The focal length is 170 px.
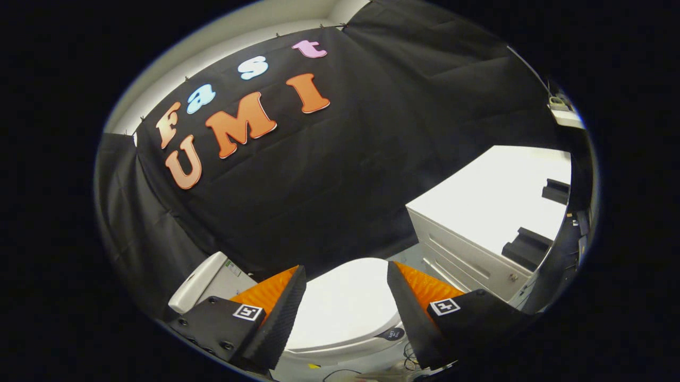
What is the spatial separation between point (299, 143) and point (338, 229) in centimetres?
63.2

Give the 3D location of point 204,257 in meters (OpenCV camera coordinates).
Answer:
(-0.977, 0.477, 0.845)

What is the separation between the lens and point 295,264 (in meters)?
1.113

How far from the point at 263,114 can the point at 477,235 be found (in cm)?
109.9

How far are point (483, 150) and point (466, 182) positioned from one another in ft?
2.287

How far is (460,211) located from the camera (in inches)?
12.50

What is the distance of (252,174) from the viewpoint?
2.853 feet

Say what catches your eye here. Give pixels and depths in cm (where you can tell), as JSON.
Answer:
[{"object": "small dark tag", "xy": [391, 333]}, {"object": "white cabinet", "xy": [467, 254], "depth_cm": 26.7}, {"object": "white cistern", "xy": [200, 287]}]

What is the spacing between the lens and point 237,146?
81.4 cm

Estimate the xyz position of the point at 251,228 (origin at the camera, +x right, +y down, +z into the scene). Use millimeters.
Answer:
(-590, 219, 969)

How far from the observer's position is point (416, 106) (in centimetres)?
92.2

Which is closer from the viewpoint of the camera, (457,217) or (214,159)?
(457,217)

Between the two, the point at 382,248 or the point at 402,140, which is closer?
the point at 402,140

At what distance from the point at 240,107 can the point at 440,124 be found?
48.47 inches

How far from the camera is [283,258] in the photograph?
1.082m

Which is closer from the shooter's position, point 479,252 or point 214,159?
point 479,252

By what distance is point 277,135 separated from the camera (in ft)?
2.795

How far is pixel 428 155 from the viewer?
103.1 cm
